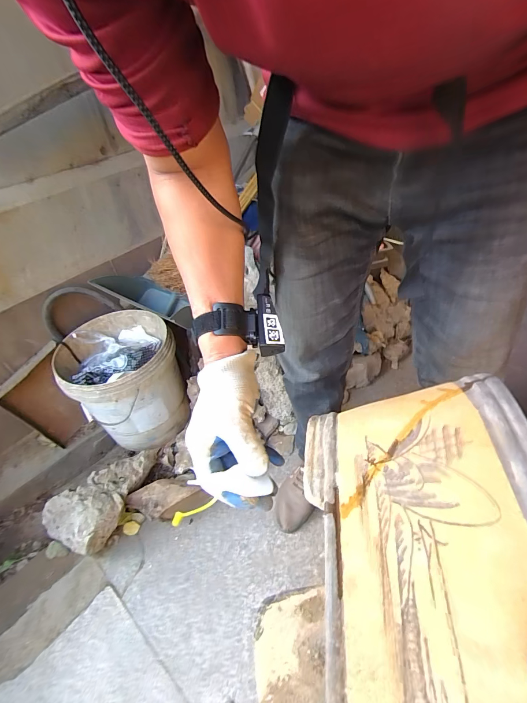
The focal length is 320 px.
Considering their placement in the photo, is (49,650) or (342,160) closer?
(342,160)

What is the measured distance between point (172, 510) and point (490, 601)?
75.2 centimetres

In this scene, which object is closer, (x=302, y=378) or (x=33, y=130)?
(x=302, y=378)

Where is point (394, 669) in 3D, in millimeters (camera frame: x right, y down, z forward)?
(75, 182, 185)

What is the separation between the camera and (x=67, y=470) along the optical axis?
3.496 ft

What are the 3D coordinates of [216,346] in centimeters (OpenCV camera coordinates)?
(-4.8, -0.5, 33.5)

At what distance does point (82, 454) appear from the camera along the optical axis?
3.563 ft

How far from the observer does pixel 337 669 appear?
195 millimetres

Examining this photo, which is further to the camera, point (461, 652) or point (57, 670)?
point (57, 670)

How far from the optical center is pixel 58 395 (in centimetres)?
110.4

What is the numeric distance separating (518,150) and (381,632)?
1.494 ft

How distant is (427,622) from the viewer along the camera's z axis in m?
0.191

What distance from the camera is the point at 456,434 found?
0.849ft

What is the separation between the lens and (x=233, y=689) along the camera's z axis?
0.613m

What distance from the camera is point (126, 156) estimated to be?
98.0cm

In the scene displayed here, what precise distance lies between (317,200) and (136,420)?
71.9 cm

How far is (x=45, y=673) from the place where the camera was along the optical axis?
0.662m

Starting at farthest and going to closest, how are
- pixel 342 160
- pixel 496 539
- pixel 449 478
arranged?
pixel 342 160 → pixel 449 478 → pixel 496 539

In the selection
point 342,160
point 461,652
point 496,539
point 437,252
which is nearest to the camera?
point 461,652

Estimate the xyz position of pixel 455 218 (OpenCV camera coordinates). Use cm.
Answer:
(23.2, -16.1, 39.2)

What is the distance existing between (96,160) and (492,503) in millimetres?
1158

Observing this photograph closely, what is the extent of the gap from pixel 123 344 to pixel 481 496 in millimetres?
918

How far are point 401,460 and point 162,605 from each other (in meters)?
0.737
